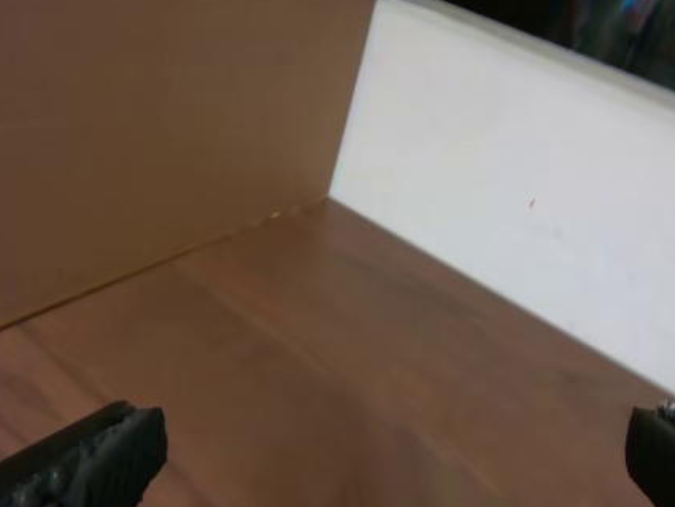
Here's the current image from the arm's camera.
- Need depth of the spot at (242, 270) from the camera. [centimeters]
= 73.9
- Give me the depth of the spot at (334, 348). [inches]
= 25.6
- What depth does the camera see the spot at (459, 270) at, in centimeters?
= 85.9
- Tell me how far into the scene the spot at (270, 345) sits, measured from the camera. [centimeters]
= 63.4
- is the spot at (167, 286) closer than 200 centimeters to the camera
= yep
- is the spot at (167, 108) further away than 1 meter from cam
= nope
